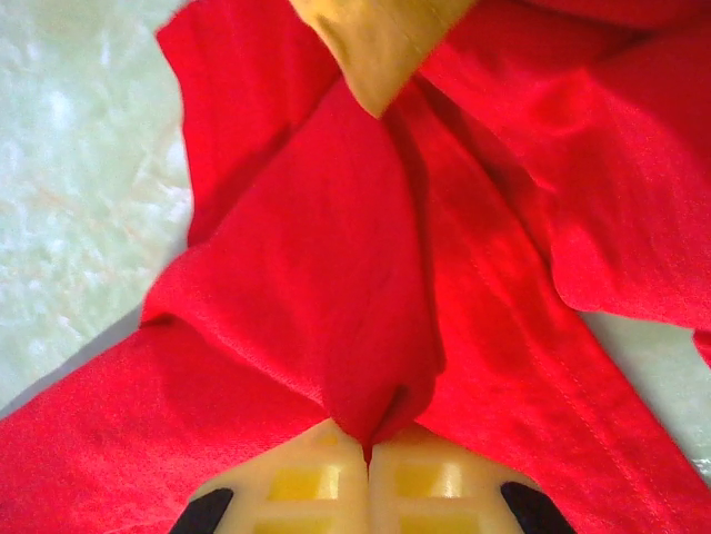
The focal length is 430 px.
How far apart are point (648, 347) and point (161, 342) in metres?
0.211

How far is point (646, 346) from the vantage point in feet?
0.446

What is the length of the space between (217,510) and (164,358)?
17.9cm

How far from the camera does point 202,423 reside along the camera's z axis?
0.209m

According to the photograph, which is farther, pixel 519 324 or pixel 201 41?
pixel 201 41

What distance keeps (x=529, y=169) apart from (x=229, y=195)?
4.98 inches

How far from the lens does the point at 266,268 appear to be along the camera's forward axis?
0.171 m

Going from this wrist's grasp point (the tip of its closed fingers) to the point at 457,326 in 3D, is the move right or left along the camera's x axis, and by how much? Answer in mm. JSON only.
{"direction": "right", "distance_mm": 33}

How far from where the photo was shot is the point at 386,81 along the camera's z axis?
0.269 feet

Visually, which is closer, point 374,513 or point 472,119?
point 374,513

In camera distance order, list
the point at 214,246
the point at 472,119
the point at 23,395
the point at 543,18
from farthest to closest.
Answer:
the point at 23,395 > the point at 214,246 > the point at 472,119 > the point at 543,18

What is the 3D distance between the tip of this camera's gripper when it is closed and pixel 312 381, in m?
0.081

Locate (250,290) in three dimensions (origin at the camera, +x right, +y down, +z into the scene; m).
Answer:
(-0.044, 0.009, 0.176)

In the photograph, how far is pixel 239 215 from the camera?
17.3 cm

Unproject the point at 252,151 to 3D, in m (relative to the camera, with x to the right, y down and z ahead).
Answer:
(-0.044, -0.048, 0.180)

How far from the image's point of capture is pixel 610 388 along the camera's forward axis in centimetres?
13.9

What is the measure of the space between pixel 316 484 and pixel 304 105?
130mm

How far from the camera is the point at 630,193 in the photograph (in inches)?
3.88

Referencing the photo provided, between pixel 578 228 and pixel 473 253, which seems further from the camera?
pixel 473 253

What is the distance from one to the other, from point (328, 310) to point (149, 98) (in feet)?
0.469

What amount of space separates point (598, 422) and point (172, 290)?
175 mm

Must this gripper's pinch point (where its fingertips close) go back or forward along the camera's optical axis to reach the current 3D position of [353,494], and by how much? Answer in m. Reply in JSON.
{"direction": "back", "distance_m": 0.031}

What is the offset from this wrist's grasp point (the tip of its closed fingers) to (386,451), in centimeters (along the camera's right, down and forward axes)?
(0.3, -0.5, -1.9)

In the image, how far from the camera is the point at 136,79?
0.696 feet

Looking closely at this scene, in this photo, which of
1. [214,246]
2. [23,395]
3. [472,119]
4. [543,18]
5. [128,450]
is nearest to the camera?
[543,18]

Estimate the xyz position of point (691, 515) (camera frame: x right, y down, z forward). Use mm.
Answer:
(104, 78, 135)

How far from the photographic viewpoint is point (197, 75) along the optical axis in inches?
7.41
